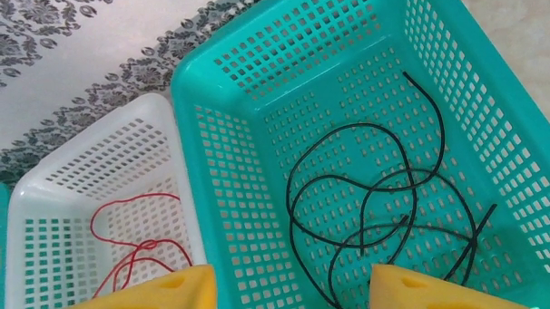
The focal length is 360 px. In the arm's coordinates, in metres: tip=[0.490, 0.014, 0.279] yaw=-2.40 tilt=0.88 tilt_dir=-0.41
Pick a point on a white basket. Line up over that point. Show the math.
White basket: pixel (125, 157)
Where the gripper would land: (421, 272)
Offset right in the picture ≈ -0.324 m
Offset up in the picture ≈ 0.136 m
Picture right, in the arm's axes = (cos(yaw), sin(yaw)) = (cos(-2.40), sin(-2.40)) = (-0.737, -0.675)
Picture up, in the arm's axes = (-sin(yaw), cos(yaw)) = (0.675, -0.737)
Move = offset right × picture right + offset up × picture up = -0.324 × (-0.737, -0.675) + 0.136 × (0.675, -0.737) = (0.331, 0.118) m
Target = tip + move = (0.490, 0.014) + (0.331, 0.118) = (0.821, 0.132) m
Length of the move = √(0.331² + 0.118²) = 0.351 m
Lined up before the move (within 0.02 m)? 0.351 ≥ 0.02, so no
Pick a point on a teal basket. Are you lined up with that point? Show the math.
Teal basket: pixel (313, 62)
Where the gripper would land: (421, 272)
Offset right in the picture ≈ -0.087 m
Offset up in the picture ≈ 0.225 m
Picture right, in the arm's axes = (cos(yaw), sin(yaw)) = (cos(-2.40), sin(-2.40)) = (-0.737, -0.675)
Picture up, in the arm's axes = (-sin(yaw), cos(yaw)) = (0.675, -0.737)
Move = offset right × picture right + offset up × picture up = -0.087 × (-0.737, -0.675) + 0.225 × (0.675, -0.737) = (0.216, -0.107) m
Target = tip + move = (0.490, 0.014) + (0.216, -0.107) = (0.706, -0.093) m
Length of the move = √(0.216² + (-0.107)²) = 0.241 m
Lined up (within 0.02 m)? 0.241 ≥ 0.02, so no
